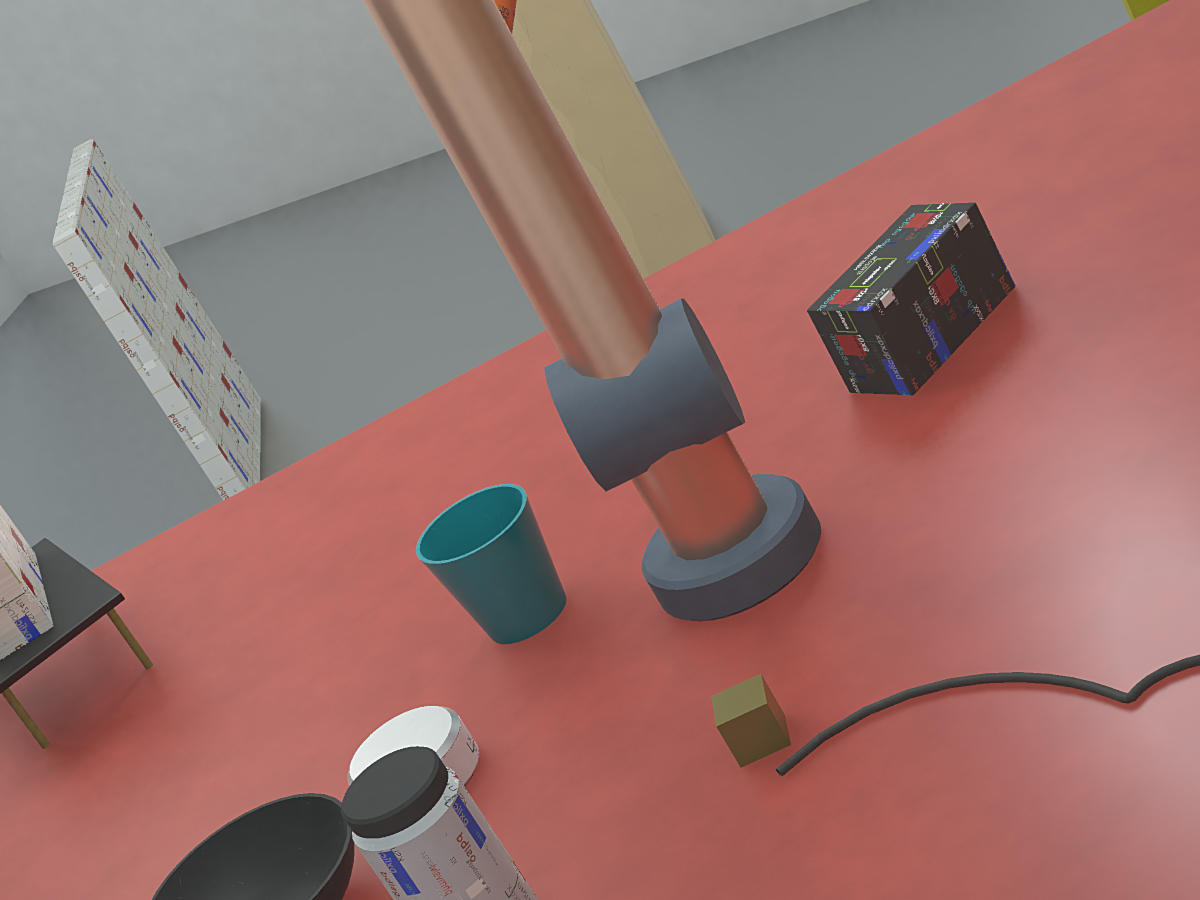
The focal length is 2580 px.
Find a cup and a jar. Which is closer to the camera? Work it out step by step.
Cup: at (495, 563), depth ≈ 177.6 cm
Jar: at (427, 832), depth ≈ 146.2 cm
Compare the depths: 146.2 < 177.6
Closer: jar
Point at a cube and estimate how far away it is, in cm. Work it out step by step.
Position in the image: (750, 720)
Edge pixels: (734, 686), (766, 755)
Size in pixels = √((766 - 734)² + (755 - 686)²) = 76 px
Physical size ≈ 4.6 cm
Distance from the camera = focal length × physical size / size in pixels = 2580 × 4.6 / 76 = 156.2 cm
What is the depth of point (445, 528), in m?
1.84
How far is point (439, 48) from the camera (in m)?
1.57
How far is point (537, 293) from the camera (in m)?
1.64
